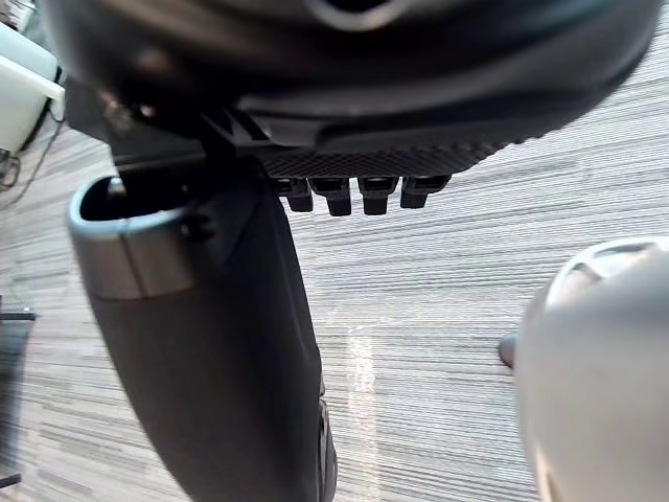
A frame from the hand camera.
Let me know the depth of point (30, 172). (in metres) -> 1.160 m.
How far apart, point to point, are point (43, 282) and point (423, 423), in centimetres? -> 120.9 cm.
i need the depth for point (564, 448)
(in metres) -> 0.143 m.
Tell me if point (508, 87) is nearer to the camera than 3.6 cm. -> Nope.
